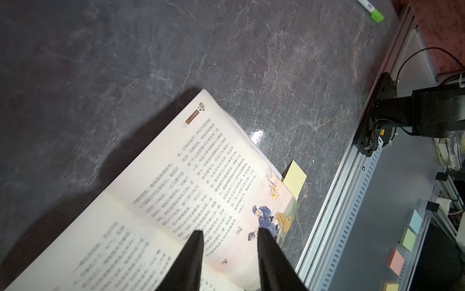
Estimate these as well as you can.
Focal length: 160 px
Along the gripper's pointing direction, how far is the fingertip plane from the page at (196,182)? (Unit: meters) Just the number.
0.101
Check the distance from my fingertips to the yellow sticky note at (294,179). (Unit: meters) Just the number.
0.247
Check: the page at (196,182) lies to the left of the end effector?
yes
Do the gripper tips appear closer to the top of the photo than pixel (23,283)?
yes
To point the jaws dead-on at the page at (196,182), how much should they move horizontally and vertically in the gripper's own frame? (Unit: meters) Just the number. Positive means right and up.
[-0.044, -0.045]
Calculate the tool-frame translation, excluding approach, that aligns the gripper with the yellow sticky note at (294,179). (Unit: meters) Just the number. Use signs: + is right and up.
[0.122, -0.108]
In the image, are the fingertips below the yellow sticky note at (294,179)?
yes
